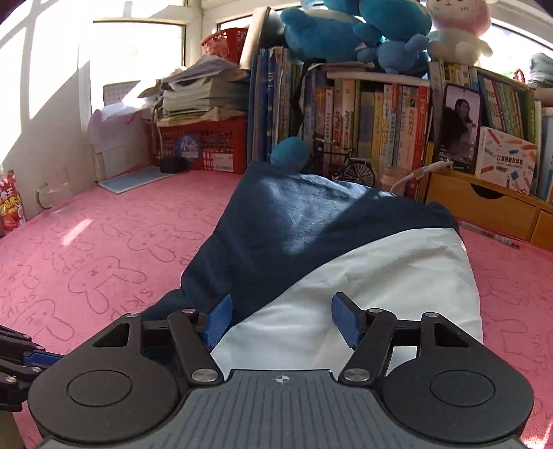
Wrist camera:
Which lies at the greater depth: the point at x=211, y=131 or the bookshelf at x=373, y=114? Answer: the point at x=211, y=131
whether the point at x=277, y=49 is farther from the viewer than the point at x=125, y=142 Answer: no
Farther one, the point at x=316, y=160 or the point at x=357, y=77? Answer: the point at x=316, y=160
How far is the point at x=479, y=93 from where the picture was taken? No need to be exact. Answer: 325 millimetres
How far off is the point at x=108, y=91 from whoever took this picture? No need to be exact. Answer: 521 millimetres
